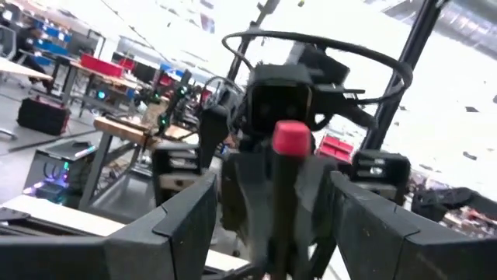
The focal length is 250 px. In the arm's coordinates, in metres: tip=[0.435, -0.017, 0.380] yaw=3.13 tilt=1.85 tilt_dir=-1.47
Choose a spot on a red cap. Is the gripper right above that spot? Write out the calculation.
Red cap: at (293, 139)
Going straight down, the gripper lands at: (273, 186)
Offset right in the image ≈ -0.001 m
Offset up in the image ≈ -0.010 m (measured parallel to the ground, though from here the point appears above the landing spot)
Image right, in the arm's axes = (cos(yaw), sin(yaw)) = (cos(3.13), sin(3.13)) = (-1.000, 0.012)
Image up, in the arm's axes = (-sin(yaw), cos(yaw)) = (-0.012, -1.000)
Move = offset right × image right + offset up × image up = -0.001 × (-1.000, 0.012) + (-0.010) × (-0.012, -1.000) = (0.001, 0.010) m
Goal = tip + move = (0.435, -0.017) + (0.001, 0.010) = (0.436, -0.007) m
Length of the move = √(0.001² + 0.010²) = 0.010 m
Lined up (within 0.02 m)? 0.010 < 0.02, so yes
